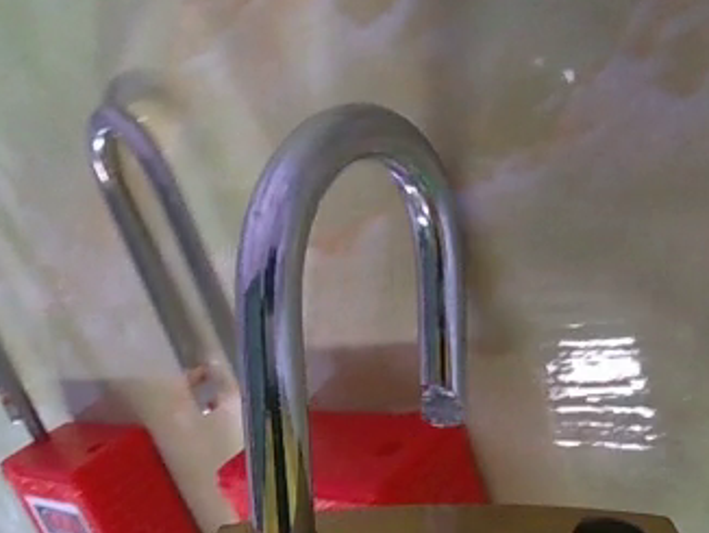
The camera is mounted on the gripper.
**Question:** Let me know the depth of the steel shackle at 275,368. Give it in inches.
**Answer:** 3.2

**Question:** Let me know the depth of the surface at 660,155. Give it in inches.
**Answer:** 3.4

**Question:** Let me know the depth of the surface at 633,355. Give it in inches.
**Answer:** 3.9

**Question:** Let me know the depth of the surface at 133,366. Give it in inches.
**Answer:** 7.2

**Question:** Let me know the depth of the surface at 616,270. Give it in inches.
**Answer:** 3.8

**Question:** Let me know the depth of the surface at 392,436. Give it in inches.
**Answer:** 4.9

